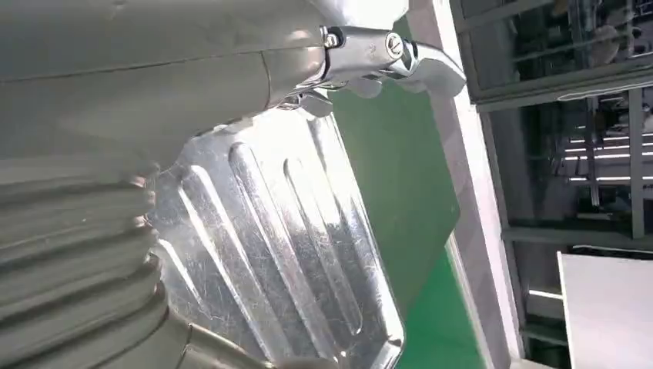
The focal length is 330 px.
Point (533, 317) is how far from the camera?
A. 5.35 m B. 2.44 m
B.
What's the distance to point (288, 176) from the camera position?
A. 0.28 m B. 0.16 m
A.
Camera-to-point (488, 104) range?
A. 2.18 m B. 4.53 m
A.
